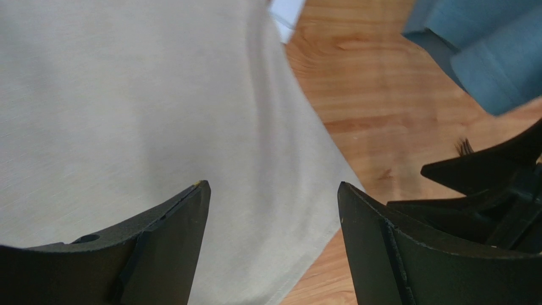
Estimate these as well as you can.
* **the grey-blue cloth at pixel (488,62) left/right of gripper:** right
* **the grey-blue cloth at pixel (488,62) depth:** 18.2 centimeters
